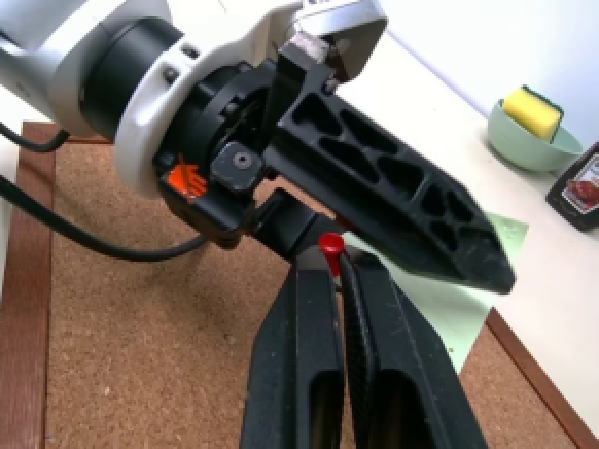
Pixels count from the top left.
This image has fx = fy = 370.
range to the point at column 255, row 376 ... 2.3 inches.
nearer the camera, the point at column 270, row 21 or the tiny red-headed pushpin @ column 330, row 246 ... The tiny red-headed pushpin @ column 330, row 246.
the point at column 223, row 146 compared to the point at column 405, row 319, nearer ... The point at column 405, row 319.
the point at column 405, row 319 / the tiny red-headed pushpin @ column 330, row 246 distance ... 1.3 inches.
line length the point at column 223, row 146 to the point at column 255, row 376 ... 2.9 inches.
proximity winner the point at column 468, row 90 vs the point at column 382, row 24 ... The point at column 382, row 24.
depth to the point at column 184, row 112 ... 4.4 inches.
